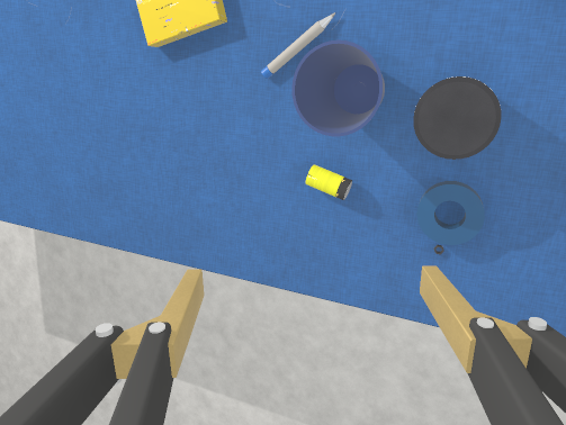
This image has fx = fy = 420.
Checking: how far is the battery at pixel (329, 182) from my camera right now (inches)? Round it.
It's roughly 19 inches from the lens.
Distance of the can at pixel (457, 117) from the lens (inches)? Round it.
13 inches, roughly.
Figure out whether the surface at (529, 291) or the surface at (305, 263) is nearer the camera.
It's the surface at (529, 291).
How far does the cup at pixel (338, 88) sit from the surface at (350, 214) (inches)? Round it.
Approximately 6 inches.
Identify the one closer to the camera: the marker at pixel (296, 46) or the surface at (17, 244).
I'd say the marker at pixel (296, 46).
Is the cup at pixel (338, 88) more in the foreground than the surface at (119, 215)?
yes
